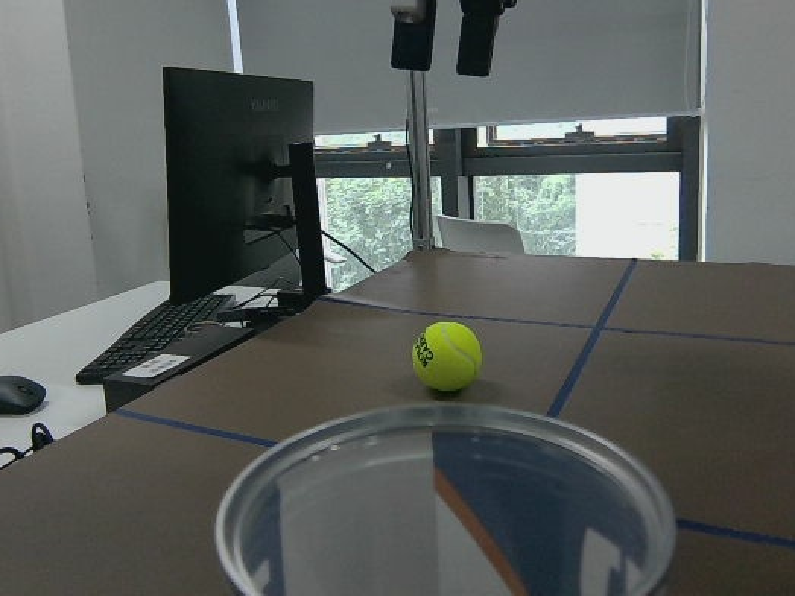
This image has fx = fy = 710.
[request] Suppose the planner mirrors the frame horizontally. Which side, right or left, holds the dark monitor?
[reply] right
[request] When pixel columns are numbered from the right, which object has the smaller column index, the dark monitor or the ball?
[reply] the ball
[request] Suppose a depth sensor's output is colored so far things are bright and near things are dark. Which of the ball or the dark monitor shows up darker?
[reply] the ball
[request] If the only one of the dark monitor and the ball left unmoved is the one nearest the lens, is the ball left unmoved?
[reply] yes
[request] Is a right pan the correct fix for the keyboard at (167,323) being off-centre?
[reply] no
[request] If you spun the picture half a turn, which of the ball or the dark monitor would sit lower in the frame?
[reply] the dark monitor
